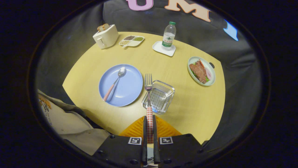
Camera-to-plate at <130, 93> range?
A. 31.9 centimeters
B. 6.7 centimeters
C. 14.6 centimeters
A

Along the viewing direction, how far away is the spoon at <121, 72>?
A. 34.5 centimeters
B. 75.4 centimeters
A

Please compute the straight-line distance between the plate at <130, 93> and the spot at pixel <126, 90>.
2.7 centimeters

